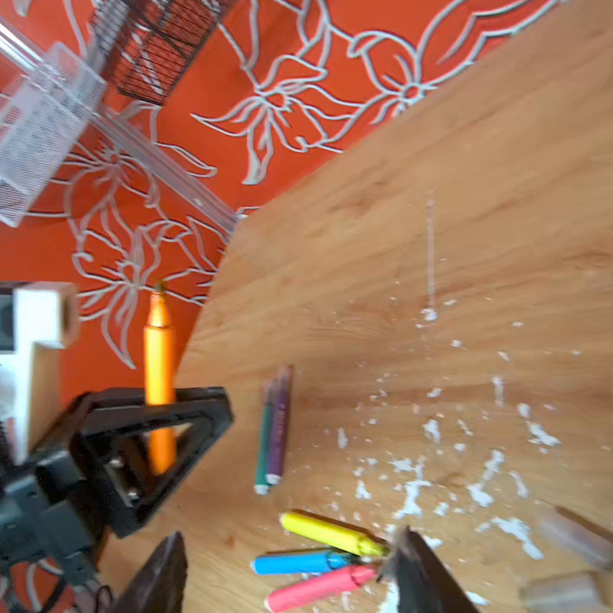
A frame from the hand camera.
- Which horizontal direction in the camera image points from the pink pen @ <342, 580> toward the orange pen @ <159, 326>: right or left?
- left
- Which way, left or right in the camera's view, would the orange pen @ <159, 326> move if kicked on the side turned away from the green pen @ <266, 411>?
- right
- If the orange pen @ <159, 326> gets picked up only if it is not farther from the camera than the green pen @ <266, 411>, does the orange pen @ <159, 326> get picked up?
- yes
